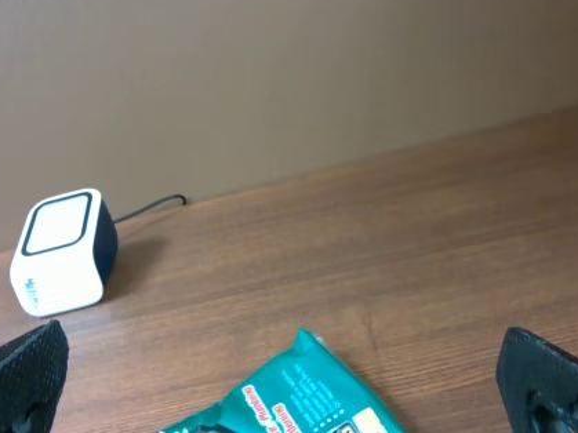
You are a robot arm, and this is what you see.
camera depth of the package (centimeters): 27.0
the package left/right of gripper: right
